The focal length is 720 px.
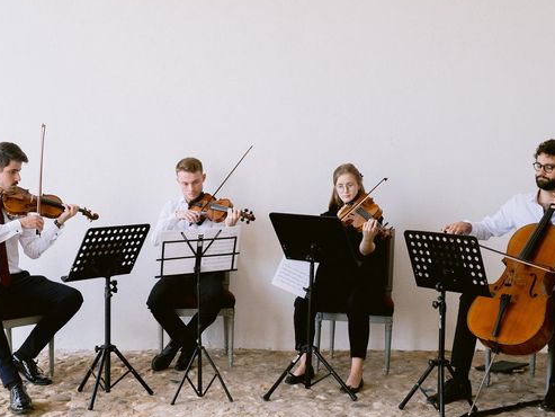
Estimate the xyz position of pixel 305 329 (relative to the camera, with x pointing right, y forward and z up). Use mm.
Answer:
(160, 4082, -688)

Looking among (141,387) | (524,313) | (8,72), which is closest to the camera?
(524,313)

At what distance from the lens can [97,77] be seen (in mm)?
4584

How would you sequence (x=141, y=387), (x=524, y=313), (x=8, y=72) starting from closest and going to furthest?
(x=524, y=313), (x=141, y=387), (x=8, y=72)

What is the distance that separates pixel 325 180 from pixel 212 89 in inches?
36.6

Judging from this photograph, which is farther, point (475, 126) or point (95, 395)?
point (475, 126)

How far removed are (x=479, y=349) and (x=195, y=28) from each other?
2788 mm

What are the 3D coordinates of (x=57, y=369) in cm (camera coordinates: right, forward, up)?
(-130, 423, -95)

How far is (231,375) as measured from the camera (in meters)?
4.11

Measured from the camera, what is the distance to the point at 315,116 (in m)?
4.61

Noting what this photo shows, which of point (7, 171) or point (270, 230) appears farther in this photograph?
point (270, 230)

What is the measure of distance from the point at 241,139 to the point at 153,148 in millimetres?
566

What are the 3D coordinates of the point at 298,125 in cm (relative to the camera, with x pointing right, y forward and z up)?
(14, 461, 53)

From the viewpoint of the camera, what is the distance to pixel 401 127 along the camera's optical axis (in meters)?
4.60

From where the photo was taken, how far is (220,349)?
184 inches

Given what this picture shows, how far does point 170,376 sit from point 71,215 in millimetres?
1062

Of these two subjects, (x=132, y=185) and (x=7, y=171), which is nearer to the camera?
(x=7, y=171)

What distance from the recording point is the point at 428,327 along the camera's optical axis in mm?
4714

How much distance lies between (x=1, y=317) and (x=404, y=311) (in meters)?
2.48

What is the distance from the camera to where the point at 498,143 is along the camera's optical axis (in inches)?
181

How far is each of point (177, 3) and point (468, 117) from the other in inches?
77.9

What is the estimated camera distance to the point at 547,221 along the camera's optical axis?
3.38 metres

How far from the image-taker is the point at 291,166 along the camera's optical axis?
4.63m
